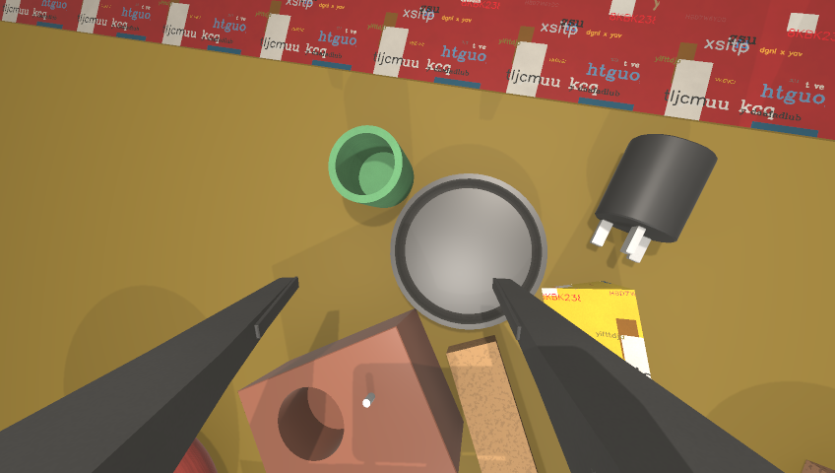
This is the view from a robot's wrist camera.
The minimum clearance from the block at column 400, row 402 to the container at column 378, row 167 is 71 mm.
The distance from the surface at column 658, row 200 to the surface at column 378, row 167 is 165 mm.
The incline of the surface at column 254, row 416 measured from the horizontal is 0°.
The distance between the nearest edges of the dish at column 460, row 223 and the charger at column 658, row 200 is 26 mm.
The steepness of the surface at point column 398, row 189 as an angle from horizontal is 89°.
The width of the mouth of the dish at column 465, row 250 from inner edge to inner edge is 91 mm.
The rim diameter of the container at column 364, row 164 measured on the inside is 37 mm.
